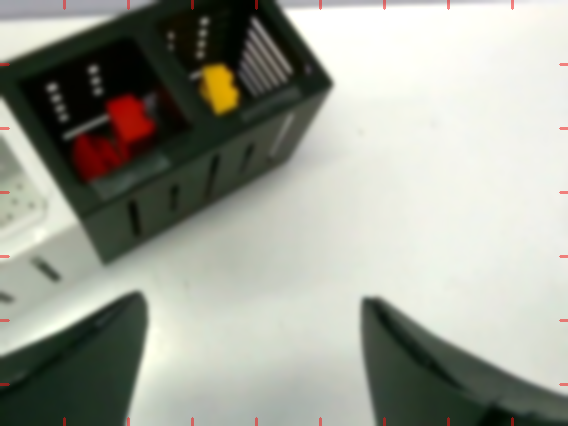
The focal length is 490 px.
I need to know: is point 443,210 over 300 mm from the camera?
yep
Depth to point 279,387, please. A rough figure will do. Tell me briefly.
387 mm.
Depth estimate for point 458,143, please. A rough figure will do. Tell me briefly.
507 mm, roughly.
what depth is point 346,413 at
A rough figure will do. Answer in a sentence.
I'd estimate 393 mm.
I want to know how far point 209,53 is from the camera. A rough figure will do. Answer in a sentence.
It's about 389 mm away.
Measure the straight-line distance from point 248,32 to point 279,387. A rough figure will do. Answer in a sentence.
It comes to 279 mm.
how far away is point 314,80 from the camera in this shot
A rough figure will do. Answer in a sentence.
It's 333 mm away.
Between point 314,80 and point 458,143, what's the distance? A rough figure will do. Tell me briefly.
Estimated: 237 mm.
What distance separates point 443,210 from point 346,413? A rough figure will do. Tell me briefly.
Estimated: 215 mm.
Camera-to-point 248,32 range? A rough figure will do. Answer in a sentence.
I'd estimate 371 mm.
